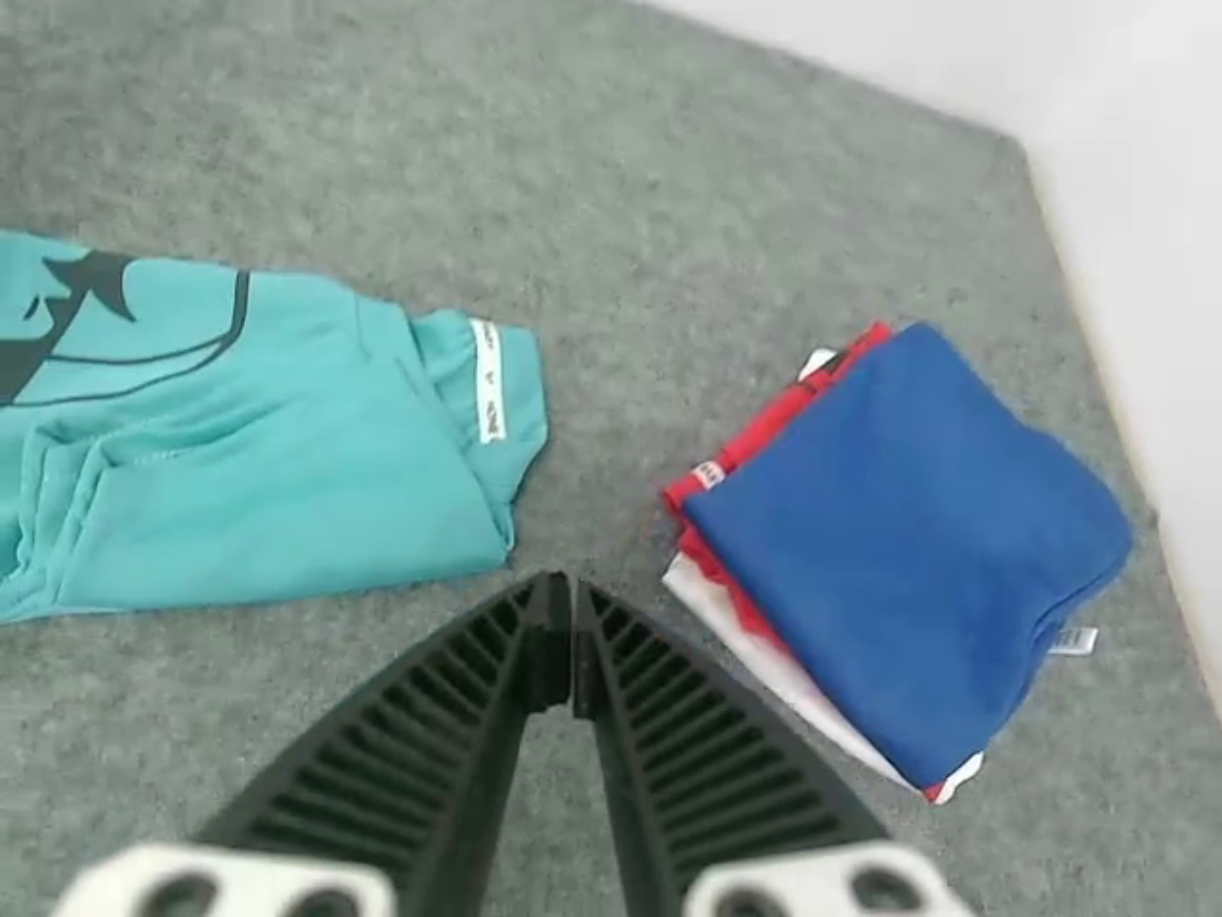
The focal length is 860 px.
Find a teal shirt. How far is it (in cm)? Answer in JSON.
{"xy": [247, 461], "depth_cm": 29.8}
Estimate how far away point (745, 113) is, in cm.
51.5
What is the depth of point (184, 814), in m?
0.26
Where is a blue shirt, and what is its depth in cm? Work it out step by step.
Position in the image: (905, 535)
Edge pixels: (810, 406), (1034, 671)
Apparent span = √((1034 − 810)² + (671 − 406)²) = 347 px
Actual span ≈ 13.6 cm
Distance from the camera = focal length × actual span ÷ apparent span = 860 × 13.6 ÷ 347 = 33.7 cm
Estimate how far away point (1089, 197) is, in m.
0.58
